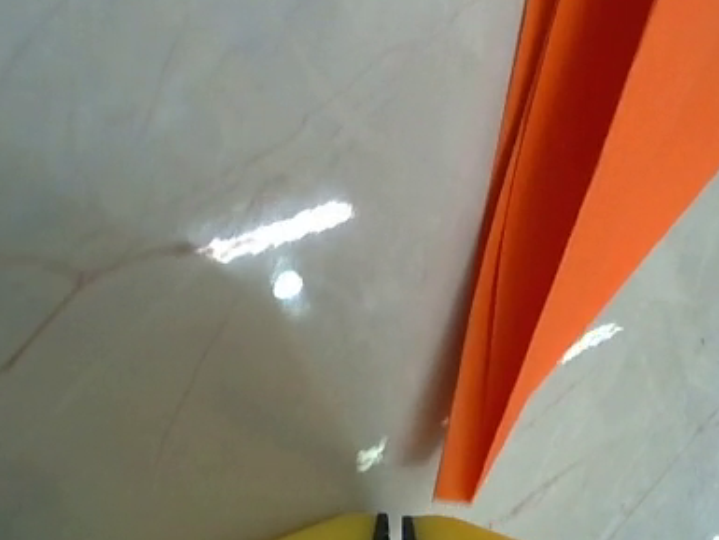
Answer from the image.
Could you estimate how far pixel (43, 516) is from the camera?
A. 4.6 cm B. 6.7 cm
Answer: B. 6.7 cm
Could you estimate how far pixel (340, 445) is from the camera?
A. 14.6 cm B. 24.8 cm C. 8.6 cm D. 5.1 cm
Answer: C. 8.6 cm
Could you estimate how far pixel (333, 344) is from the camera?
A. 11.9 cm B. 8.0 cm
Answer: B. 8.0 cm
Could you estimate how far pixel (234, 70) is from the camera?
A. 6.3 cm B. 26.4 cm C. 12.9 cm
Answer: A. 6.3 cm
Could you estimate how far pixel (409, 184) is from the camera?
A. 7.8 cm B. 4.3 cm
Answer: A. 7.8 cm
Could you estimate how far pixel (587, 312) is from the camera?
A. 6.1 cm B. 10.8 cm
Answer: B. 10.8 cm
